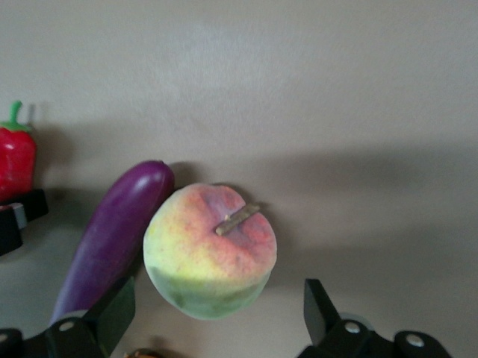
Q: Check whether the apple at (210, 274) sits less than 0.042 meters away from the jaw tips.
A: Yes
